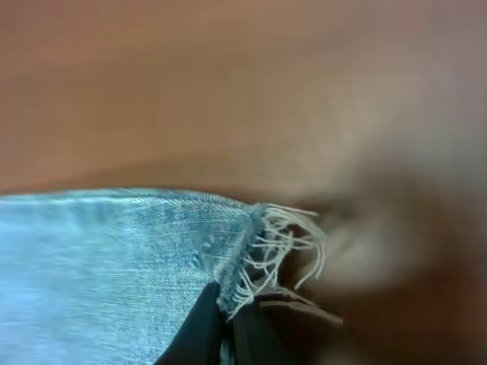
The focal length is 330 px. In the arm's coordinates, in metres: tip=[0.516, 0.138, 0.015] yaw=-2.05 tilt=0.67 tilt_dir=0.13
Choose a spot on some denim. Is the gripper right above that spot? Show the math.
Denim: at (87, 265)
Where the gripper would land: (248, 289)
Gap right in the image ≈ -0.075 m
Gap up in the image ≈ 0.003 m
Image right, in the arm's axes = (cos(yaw), sin(yaw)) = (cos(-2.05), sin(-2.05)) = (-0.461, -0.887)
Image up, in the arm's axes = (-sin(yaw), cos(yaw)) = (0.887, -0.461)
Move = gap right · image right + gap up · image up = -0.075 · (-0.461, -0.887) + 0.003 · (0.887, -0.461) = (0.037, 0.065) m
Goal = tip + move = (0.516, 0.138) + (0.037, 0.065) = (0.553, 0.203) m
Distance to move = √(0.037² + 0.065²) = 0.075 m
Lined up (within 0.02 m)? 0.075 ≥ 0.02, so no
